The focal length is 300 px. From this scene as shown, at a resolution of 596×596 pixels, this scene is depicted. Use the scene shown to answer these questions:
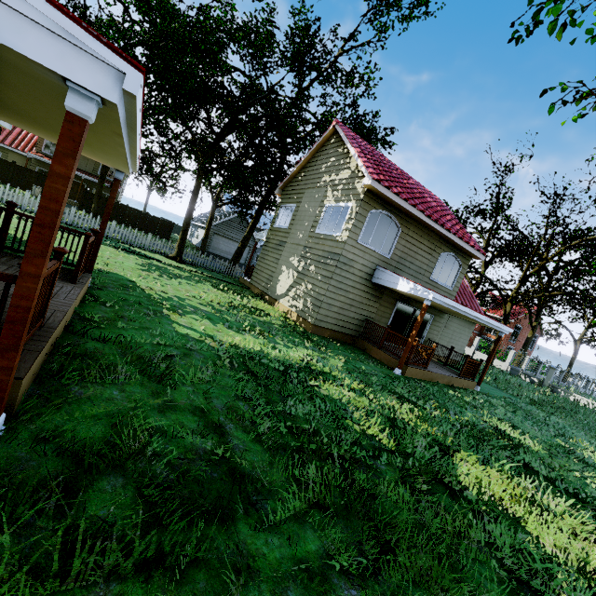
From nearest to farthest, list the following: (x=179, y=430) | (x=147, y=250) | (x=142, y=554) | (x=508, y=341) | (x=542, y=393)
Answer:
(x=142, y=554) < (x=179, y=430) < (x=147, y=250) < (x=542, y=393) < (x=508, y=341)

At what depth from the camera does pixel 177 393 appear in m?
4.18

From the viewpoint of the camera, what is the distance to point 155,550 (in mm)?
2043

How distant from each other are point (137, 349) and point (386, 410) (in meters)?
4.99

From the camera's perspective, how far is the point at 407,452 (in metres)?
5.07

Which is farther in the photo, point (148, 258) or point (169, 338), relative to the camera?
point (148, 258)

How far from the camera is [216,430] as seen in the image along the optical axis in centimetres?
370

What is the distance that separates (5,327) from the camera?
2.30 metres

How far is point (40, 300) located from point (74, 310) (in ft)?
7.91

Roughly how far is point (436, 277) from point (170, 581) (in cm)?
1534

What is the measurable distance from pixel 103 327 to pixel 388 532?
210 inches

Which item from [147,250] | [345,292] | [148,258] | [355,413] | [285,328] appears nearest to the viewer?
[355,413]

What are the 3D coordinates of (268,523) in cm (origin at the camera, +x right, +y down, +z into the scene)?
(-26, 203, 268)

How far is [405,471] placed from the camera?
423 centimetres

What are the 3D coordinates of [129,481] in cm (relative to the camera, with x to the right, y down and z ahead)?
(-145, 159, 257)

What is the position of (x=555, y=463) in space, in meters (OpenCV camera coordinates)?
(6.06, 3.89, 7.02)

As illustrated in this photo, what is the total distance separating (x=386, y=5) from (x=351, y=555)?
2652 cm

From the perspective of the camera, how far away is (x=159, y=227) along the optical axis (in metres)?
33.3

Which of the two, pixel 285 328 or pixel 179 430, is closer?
pixel 179 430

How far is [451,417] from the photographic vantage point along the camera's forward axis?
765cm

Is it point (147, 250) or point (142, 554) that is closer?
point (142, 554)

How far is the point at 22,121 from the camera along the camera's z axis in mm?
5016

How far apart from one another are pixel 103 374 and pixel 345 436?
357 centimetres
